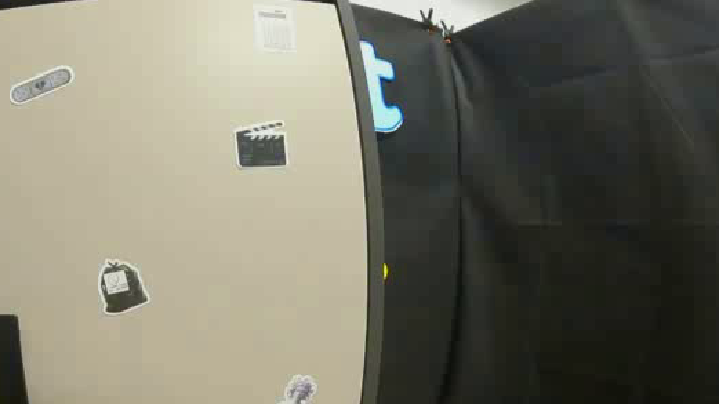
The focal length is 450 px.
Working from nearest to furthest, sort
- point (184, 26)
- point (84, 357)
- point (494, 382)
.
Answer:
1. point (84, 357)
2. point (184, 26)
3. point (494, 382)

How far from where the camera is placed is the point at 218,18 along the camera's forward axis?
33.7 cm

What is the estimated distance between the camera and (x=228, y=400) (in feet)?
1.001

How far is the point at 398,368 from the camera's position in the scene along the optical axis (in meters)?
1.021

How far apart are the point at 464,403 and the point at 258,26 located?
1045mm

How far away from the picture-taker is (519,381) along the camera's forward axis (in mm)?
929

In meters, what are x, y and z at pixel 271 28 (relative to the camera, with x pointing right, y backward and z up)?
(-0.062, -0.357, 0.170)

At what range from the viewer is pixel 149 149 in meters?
0.299

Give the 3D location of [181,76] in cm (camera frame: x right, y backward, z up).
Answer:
(-12.8, -31.7, 11.4)

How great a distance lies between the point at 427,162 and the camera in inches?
42.77

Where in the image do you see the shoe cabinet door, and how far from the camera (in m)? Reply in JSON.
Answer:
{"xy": [171, 286], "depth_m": 0.295}

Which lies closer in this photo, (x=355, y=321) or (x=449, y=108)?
(x=355, y=321)

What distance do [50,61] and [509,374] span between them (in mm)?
1072

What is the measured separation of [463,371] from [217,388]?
88.6 cm

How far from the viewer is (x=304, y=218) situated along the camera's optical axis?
34.6cm

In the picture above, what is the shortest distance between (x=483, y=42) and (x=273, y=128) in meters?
0.908

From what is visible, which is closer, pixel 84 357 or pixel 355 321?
pixel 84 357

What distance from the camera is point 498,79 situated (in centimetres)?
103.4
